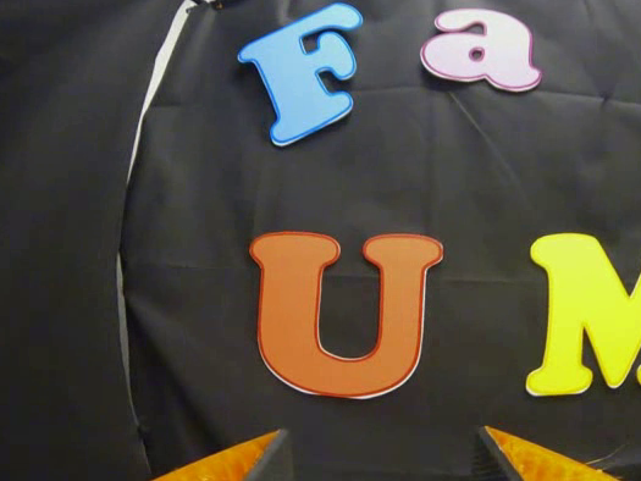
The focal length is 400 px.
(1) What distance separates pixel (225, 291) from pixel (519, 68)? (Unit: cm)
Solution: 70.9 centimetres
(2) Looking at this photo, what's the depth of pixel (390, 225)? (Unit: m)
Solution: 0.626 metres
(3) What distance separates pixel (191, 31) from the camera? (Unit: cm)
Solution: 80.9 centimetres
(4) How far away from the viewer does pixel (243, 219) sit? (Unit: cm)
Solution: 68.8 centimetres
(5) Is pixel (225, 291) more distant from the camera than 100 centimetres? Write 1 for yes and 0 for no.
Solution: 0
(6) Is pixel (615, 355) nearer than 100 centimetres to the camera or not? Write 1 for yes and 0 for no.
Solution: 1
